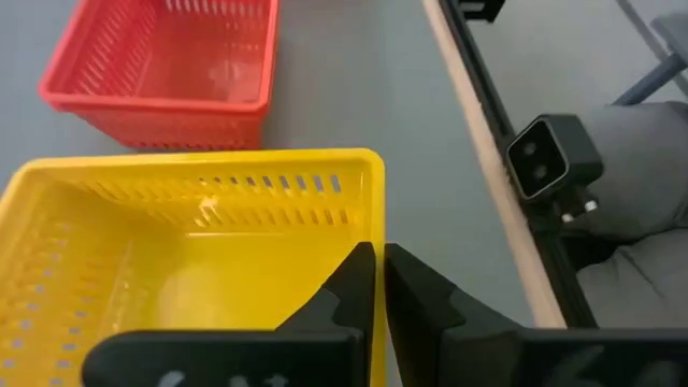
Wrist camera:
sensor-to-surface at <388, 34> distance: 30.8 cm
sensor-to-surface at <449, 275> distance: 22.0 cm
sensor-to-surface at <433, 91> distance: 28.6 cm
